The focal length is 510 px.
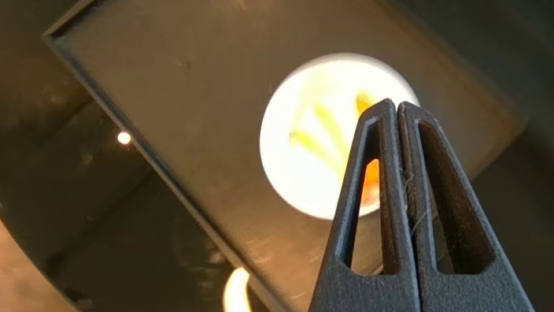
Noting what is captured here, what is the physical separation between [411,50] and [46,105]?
335 mm

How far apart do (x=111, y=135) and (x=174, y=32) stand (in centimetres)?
10.8

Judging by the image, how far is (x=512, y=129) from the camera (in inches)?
15.44

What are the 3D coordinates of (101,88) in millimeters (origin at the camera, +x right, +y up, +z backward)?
(-156, 62, -485)

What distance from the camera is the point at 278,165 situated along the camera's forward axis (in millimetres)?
420

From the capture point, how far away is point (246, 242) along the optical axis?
16.76 inches

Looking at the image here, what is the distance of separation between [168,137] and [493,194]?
11.03 inches

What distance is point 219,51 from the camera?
46.5 cm

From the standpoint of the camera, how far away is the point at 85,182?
1.554 ft

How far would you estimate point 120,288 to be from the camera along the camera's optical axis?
1.463 feet

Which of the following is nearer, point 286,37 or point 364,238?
point 364,238

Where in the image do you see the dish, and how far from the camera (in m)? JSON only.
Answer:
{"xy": [304, 164], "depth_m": 0.423}

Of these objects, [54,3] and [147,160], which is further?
[54,3]

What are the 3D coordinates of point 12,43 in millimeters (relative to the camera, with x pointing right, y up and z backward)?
(-248, 108, -520)

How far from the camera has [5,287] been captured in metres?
0.97

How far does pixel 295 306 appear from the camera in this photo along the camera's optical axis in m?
0.41

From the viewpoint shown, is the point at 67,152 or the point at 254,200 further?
the point at 67,152

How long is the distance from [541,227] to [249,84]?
272 millimetres
